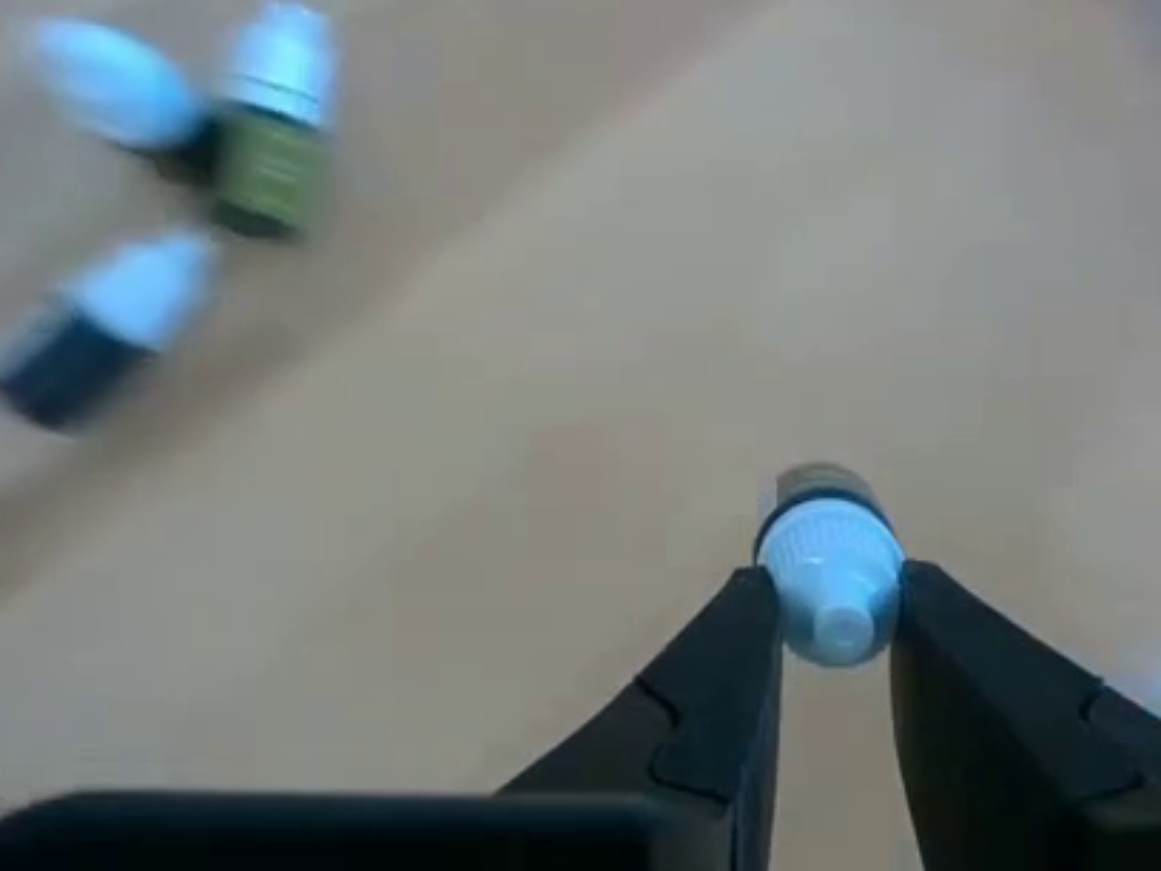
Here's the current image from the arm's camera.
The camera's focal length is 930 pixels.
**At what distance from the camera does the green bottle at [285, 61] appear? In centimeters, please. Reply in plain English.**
The range from the camera to the green bottle at [285, 61] is 18.6 centimeters.

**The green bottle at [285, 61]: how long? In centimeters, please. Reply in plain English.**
The estimated length of the green bottle at [285, 61] is 4.9 centimeters.

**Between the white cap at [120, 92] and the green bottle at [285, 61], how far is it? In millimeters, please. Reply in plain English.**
From the green bottle at [285, 61] to the white cap at [120, 92] it is 35 millimeters.

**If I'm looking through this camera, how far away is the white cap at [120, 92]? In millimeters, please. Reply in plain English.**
The depth of the white cap at [120, 92] is 160 millimeters.

